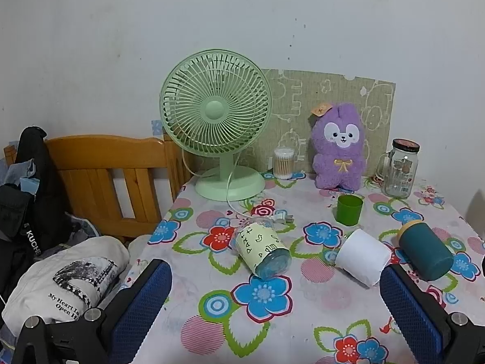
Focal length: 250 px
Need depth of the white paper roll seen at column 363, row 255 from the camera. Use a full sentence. Relative to the camera, the white paper roll seen at column 363, row 255 sits at a depth of 32.9 centimeters.
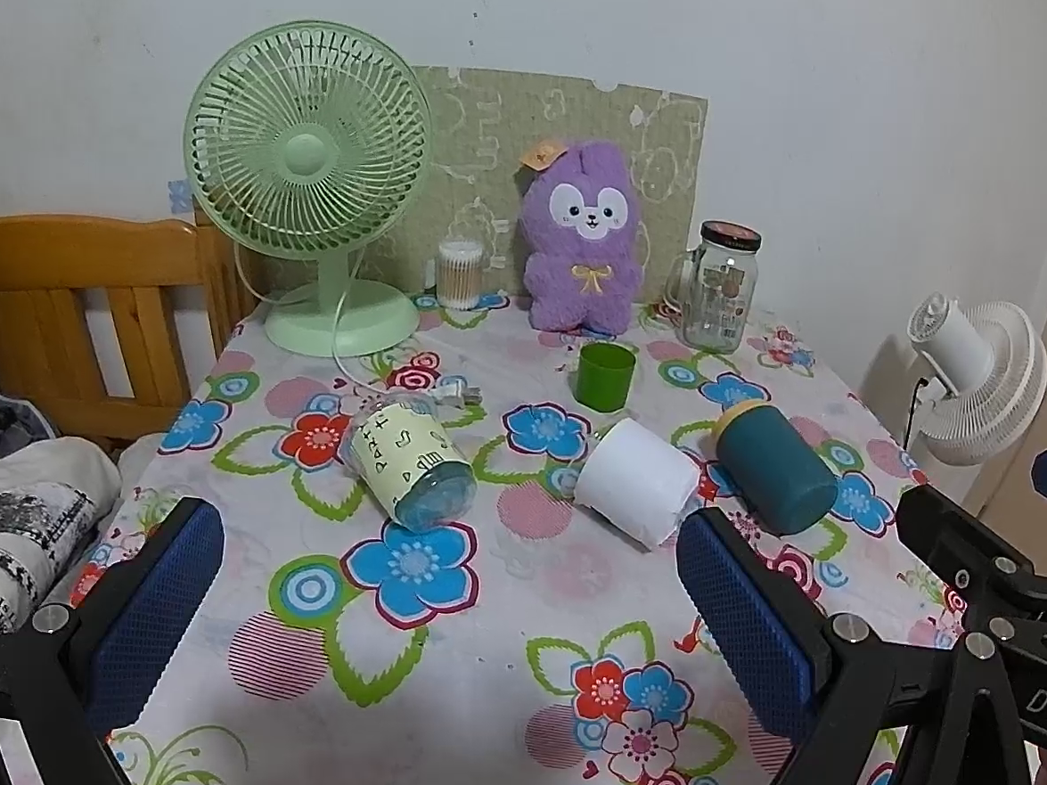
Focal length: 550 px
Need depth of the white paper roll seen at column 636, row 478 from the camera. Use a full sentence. Relative to the camera, the white paper roll seen at column 636, row 478 sits at a depth of 32.2 centimeters.
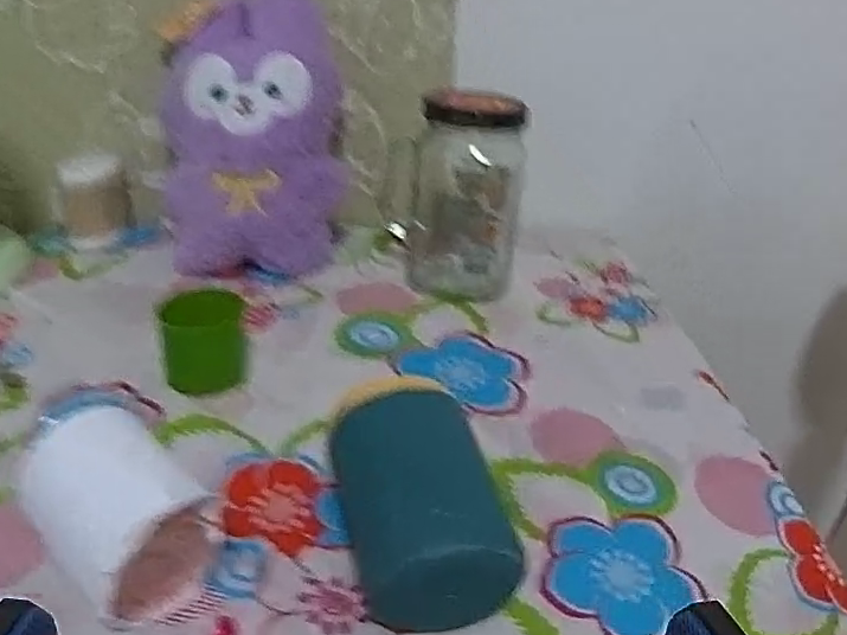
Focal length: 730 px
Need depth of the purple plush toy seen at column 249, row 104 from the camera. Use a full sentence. Relative to the camera, the purple plush toy seen at column 249, row 104 sits at a depth of 49.0 centimeters.
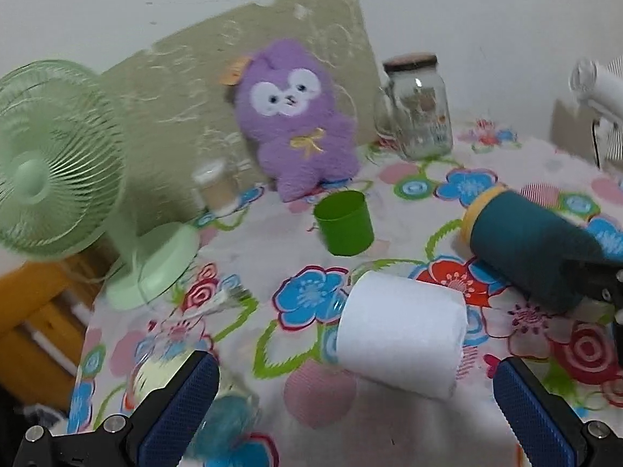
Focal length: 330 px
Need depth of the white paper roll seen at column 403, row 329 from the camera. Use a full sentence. Relative to the camera, the white paper roll seen at column 403, row 329 sits at a depth of 17.4 centimeters.
